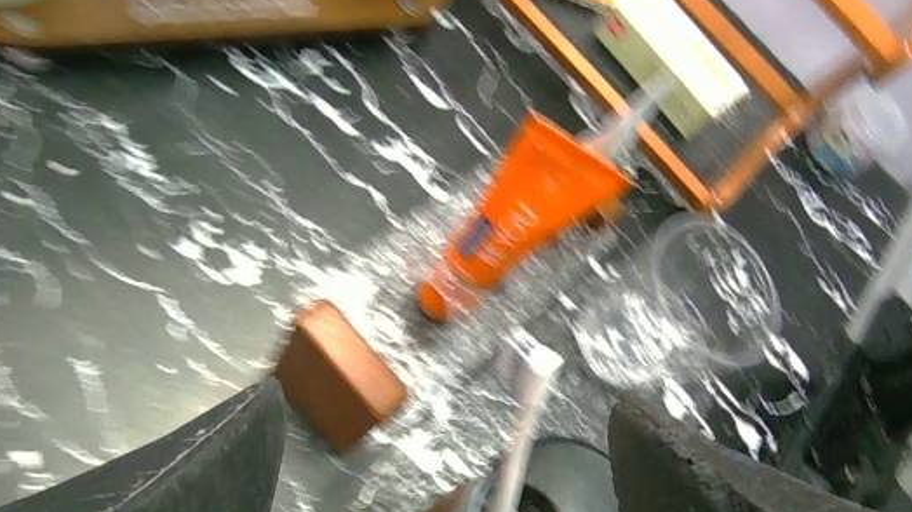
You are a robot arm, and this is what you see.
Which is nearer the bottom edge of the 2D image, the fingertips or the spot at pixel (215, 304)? the fingertips
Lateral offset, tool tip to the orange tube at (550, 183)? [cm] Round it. right: 4 cm
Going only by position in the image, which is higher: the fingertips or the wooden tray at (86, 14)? the wooden tray at (86, 14)
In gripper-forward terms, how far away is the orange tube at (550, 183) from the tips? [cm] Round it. 14 cm
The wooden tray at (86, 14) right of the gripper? no
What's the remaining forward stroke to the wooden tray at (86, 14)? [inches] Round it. 10 in
